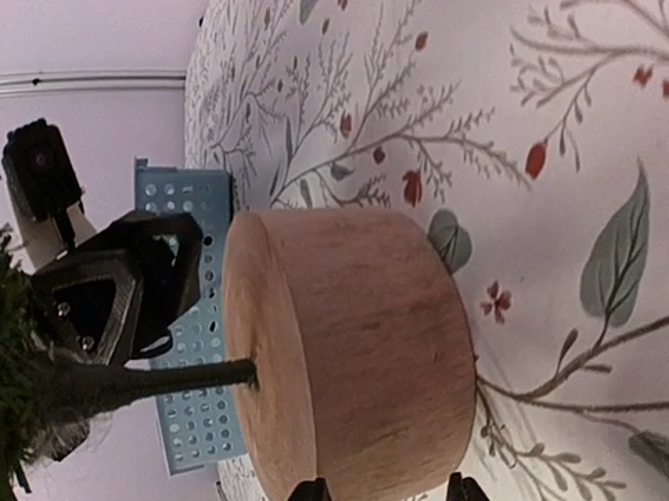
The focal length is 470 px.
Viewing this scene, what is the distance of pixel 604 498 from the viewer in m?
0.082

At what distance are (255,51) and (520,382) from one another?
0.293 metres

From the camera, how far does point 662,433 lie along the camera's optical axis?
70 mm

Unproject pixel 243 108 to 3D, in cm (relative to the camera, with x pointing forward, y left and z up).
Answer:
(35.6, 7.3, 11.1)

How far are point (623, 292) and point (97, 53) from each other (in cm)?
80.0

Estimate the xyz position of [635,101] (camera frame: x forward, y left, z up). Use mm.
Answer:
(74, -56, 29)

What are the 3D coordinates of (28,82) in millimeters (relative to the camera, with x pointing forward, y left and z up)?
(675, 541, 291)

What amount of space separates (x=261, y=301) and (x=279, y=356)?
0.020 metres

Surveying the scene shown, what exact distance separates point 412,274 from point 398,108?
0.060 meters

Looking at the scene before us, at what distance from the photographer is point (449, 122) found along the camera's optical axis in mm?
127

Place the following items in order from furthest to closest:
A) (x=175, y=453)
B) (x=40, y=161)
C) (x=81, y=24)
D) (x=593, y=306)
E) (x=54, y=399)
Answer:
(x=81, y=24) > (x=175, y=453) > (x=40, y=161) > (x=54, y=399) > (x=593, y=306)

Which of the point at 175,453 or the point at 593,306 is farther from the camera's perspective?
the point at 175,453

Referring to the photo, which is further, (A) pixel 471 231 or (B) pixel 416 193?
(B) pixel 416 193

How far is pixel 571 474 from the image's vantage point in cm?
9.2

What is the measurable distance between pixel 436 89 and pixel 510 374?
3.27 inches

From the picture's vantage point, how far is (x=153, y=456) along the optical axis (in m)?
0.743

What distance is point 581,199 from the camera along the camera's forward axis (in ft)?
0.291

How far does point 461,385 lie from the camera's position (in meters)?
0.121

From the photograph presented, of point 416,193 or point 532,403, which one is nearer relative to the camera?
point 532,403

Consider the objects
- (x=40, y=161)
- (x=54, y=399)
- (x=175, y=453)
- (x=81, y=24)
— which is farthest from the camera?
(x=81, y=24)

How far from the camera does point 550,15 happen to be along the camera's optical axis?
0.294 ft

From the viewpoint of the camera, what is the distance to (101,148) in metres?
0.747

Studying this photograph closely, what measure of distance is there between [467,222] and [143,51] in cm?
73.5
